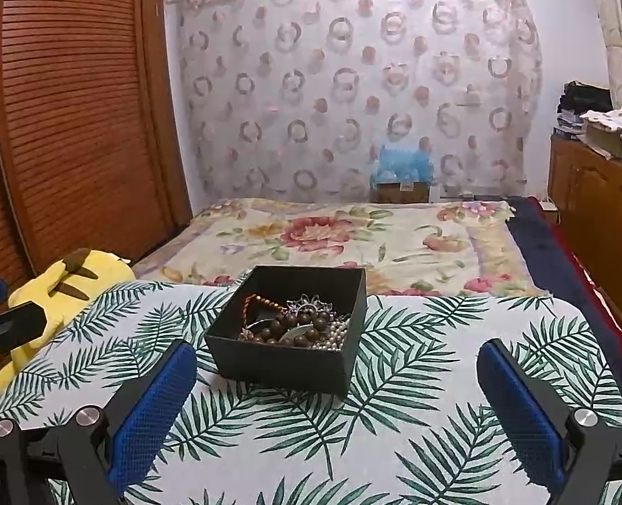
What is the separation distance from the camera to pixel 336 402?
0.283 metres

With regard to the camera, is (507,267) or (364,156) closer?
(507,267)

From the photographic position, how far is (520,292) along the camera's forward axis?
79.9 centimetres

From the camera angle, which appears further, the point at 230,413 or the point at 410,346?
the point at 410,346

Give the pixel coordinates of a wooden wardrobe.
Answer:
(29,92)

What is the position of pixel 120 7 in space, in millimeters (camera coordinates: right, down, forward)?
(-766, -939, 949)

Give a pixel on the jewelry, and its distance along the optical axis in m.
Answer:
[299,324], 0.360 m

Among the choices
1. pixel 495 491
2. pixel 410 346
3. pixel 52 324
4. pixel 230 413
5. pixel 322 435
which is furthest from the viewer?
pixel 52 324

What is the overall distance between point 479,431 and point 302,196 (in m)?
2.158

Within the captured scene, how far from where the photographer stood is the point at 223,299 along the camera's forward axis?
0.447m

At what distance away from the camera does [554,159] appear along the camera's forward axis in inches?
68.01

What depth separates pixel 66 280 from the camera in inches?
26.71

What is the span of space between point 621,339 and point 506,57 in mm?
1773

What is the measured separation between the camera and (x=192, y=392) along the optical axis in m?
0.308

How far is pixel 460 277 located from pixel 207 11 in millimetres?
2229

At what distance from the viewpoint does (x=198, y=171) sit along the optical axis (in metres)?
2.397

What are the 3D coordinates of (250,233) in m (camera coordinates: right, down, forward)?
(-0.236, -0.072, 1.349)

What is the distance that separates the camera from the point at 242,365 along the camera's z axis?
11.87 inches

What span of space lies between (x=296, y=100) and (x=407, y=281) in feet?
5.105
